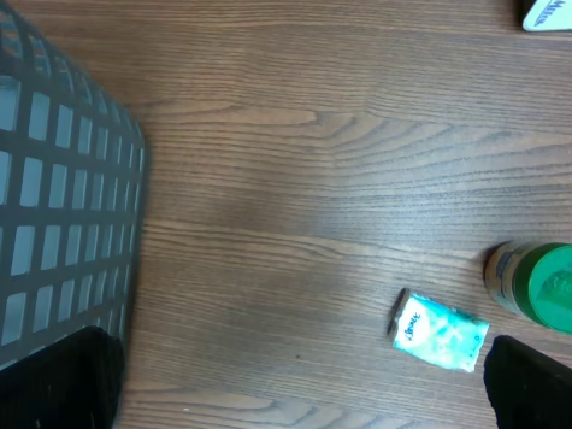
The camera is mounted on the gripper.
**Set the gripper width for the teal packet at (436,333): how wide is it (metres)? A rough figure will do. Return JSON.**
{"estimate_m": 0.05}

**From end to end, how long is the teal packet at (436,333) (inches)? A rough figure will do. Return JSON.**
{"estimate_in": 3}

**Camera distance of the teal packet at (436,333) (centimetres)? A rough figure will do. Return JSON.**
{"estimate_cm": 34}

